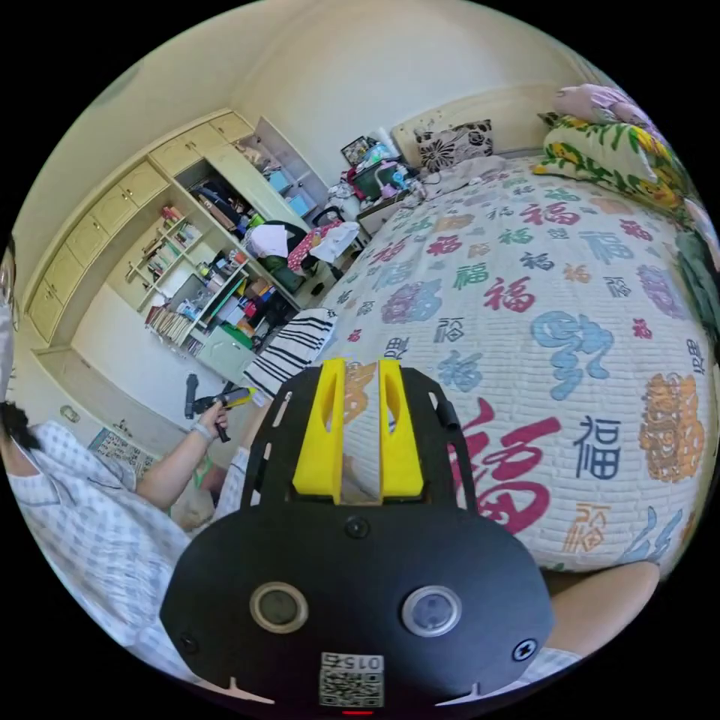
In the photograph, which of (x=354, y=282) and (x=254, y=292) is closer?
(x=354, y=282)

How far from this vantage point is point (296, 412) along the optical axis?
0.273 ft

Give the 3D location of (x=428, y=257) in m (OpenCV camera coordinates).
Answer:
(0.219, -0.340, 0.600)

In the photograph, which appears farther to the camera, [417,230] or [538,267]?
[417,230]

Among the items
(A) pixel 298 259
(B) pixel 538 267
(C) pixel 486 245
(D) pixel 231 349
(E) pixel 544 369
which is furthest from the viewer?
(D) pixel 231 349

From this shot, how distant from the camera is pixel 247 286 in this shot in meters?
2.10

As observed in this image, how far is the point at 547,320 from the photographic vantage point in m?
0.27

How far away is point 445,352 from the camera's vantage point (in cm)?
36.8

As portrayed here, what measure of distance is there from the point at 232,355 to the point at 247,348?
184 millimetres

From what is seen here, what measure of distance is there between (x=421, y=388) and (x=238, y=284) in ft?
7.70

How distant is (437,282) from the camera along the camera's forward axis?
500mm

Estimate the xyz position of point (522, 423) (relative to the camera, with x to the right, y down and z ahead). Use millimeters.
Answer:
(218, 78, 226)

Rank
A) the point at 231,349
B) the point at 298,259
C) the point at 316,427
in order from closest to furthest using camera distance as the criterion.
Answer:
the point at 316,427 < the point at 298,259 < the point at 231,349

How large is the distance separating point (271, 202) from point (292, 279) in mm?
966

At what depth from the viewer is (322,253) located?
126.3cm

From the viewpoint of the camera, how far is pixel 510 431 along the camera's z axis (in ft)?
0.76

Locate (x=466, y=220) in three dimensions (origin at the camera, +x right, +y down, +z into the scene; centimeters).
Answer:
(39.5, -52.9, 61.1)

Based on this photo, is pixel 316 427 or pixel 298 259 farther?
pixel 298 259

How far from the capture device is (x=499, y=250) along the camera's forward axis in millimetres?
424

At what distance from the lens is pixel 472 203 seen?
679 millimetres

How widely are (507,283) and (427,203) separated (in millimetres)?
1002

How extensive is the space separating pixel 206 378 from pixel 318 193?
8.828 ft

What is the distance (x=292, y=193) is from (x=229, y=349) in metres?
2.14
